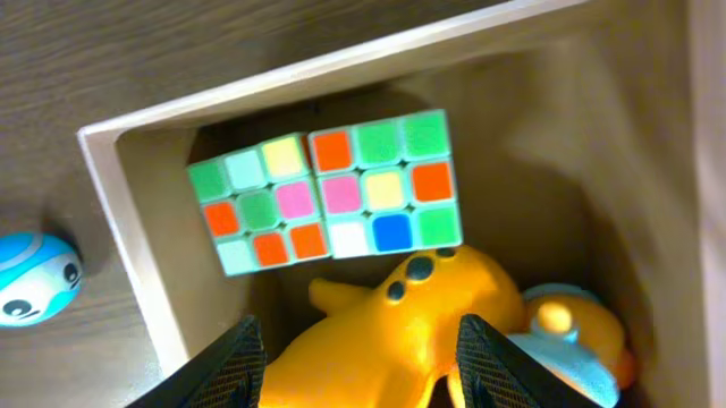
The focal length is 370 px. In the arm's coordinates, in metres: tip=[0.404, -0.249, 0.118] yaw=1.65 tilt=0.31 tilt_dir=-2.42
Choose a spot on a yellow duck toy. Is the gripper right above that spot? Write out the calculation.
Yellow duck toy: pixel (369, 360)
Spot straight below the gripper: (391, 252)
Error right in the picture: about -0.007 m
Error up in the picture: about -0.047 m
Picture right, in the arm's axes = (cos(yaw), sin(yaw)) = (cos(1.65), sin(1.65)) = (-0.079, 0.997)
Picture up, in the arm's axes = (-sin(yaw), cos(yaw)) = (-0.997, -0.079)
Move = error right * picture right + error up * picture up = -0.007 * (-0.079, 0.997) + (-0.047) * (-0.997, -0.079) = (0.047, -0.003) m
Target = tip + move = (0.404, -0.249) + (0.047, -0.003) = (0.451, -0.252) m
Distance to move = sqrt(0.047^2 + (-0.003)^2) = 0.047 m
Lined up (within 0.02 m)? 0.047 >= 0.02, so no
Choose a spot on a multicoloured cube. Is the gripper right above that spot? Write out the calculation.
Multicoloured cube: pixel (371, 205)
Spot straight below the gripper: (391, 252)
Error right in the picture: about -0.009 m
Error up in the picture: about 0.021 m
Picture right, in the arm's axes = (cos(yaw), sin(yaw)) = (cos(1.65), sin(1.65)) = (-0.079, 0.997)
Picture up, in the arm's axes = (-sin(yaw), cos(yaw)) = (-0.997, -0.079)
Move = error right * picture right + error up * picture up = -0.009 * (-0.079, 0.997) + 0.021 * (-0.997, -0.079) = (-0.020, -0.011) m
Target = tip + move = (0.404, -0.249) + (-0.020, -0.011) = (0.384, -0.260) m
Distance to move = sqrt((-0.020)^2 + (-0.011)^2) = 0.023 m
Lined up (within 0.02 m)? 0.023 >= 0.02, so no
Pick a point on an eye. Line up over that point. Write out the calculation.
Eye: pixel (69, 271)
Spot straight below the gripper: (391, 252)
Error right in the picture: about -0.218 m
Error up in the picture: about -0.043 m
Picture right, in the arm's axes = (cos(yaw), sin(yaw)) = (cos(1.65), sin(1.65)) = (-0.079, 0.997)
Picture up, in the arm's axes = (-sin(yaw), cos(yaw)) = (-0.997, -0.079)
Move = error right * picture right + error up * picture up = -0.218 * (-0.079, 0.997) + (-0.043) * (-0.997, -0.079) = (0.060, -0.214) m
Target = tip + move = (0.404, -0.249) + (0.060, -0.214) = (0.464, -0.463) m
Distance to move = sqrt(0.060^2 + (-0.214)^2) = 0.222 m
Lined up before moving (within 0.02 m)? 0.222 >= 0.02, so no
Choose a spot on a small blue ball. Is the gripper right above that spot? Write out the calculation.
Small blue ball: pixel (41, 271)
Spot straight below the gripper: (391, 252)
Error right in the picture: about -0.222 m
Error up in the picture: about -0.038 m
Picture right, in the arm's axes = (cos(yaw), sin(yaw)) = (cos(1.65), sin(1.65)) = (-0.079, 0.997)
Picture up, in the arm's axes = (-sin(yaw), cos(yaw)) = (-0.997, -0.079)
Move = error right * picture right + error up * picture up = -0.222 * (-0.079, 0.997) + (-0.038) * (-0.997, -0.079) = (0.055, -0.218) m
Target = tip + move = (0.404, -0.249) + (0.055, -0.218) = (0.459, -0.467) m
Distance to move = sqrt(0.055^2 + (-0.218)^2) = 0.225 m
Lined up (within 0.02 m)? 0.225 >= 0.02, so no
